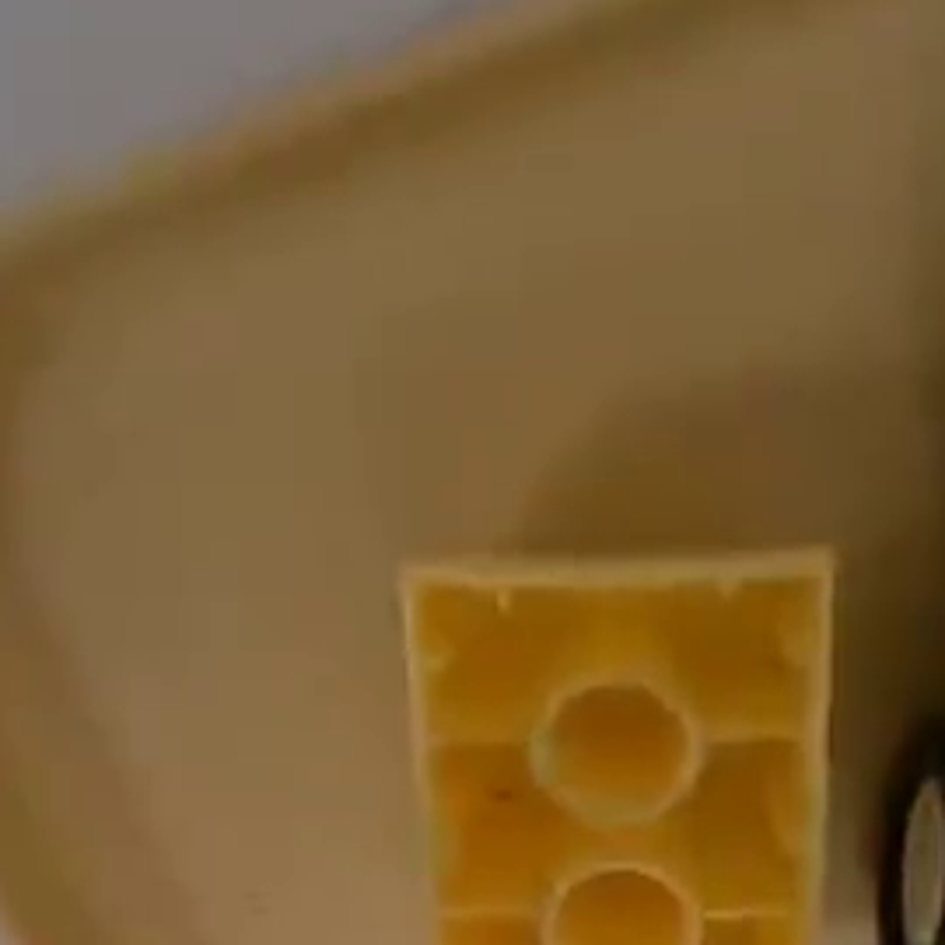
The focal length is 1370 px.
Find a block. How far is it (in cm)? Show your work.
Position in the image: (621, 712)
Opposite edges: (428, 824), (824, 824)
Apparent size = 824 - 428 = 396 px
Real size ~ 3.1 cm
Distance = focal length * real size / apparent size = 1370 * 3.1 / 396 = 10.7 cm
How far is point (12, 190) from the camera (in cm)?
12.3
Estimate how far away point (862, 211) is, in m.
0.117
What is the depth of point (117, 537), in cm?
13.3
